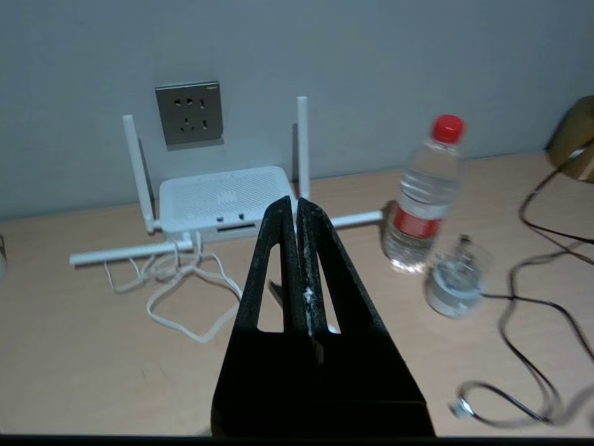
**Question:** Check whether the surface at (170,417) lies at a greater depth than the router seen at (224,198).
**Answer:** No.

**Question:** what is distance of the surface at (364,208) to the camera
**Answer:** Maybe 0.669 m.

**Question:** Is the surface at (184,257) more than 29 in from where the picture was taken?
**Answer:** No.

